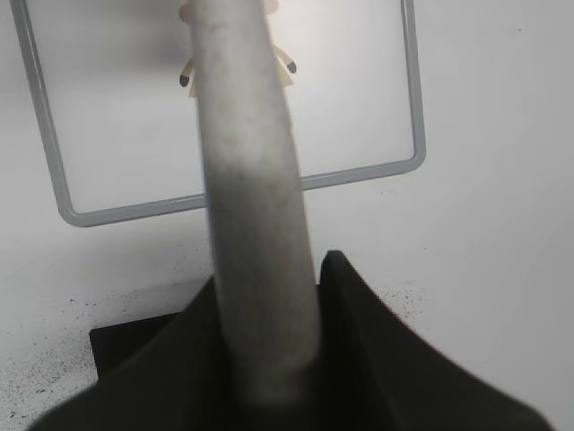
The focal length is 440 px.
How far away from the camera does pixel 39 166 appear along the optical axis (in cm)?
25.2

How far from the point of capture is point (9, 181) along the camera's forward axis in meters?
0.252

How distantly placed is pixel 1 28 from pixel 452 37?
0.257m

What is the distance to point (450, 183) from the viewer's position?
28.9 centimetres

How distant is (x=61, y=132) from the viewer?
247 millimetres

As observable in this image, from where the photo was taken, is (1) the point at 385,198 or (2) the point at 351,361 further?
(1) the point at 385,198

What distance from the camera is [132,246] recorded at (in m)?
0.267

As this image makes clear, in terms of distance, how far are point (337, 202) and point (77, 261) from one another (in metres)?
0.162

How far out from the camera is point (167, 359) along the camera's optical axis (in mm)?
72

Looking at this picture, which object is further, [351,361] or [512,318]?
[512,318]

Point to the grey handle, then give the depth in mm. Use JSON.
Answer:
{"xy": [252, 206], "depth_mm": 75}

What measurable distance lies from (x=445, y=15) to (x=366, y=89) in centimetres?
6.6

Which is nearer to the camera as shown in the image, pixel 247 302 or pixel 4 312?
pixel 247 302

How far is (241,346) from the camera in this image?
79 mm

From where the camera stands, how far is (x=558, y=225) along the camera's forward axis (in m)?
0.305

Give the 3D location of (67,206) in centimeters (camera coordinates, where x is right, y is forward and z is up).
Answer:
(-12.6, 25.2, -0.4)

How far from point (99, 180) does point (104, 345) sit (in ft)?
0.334

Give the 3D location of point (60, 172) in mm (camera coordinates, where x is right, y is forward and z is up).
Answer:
(-129, 250, 15)
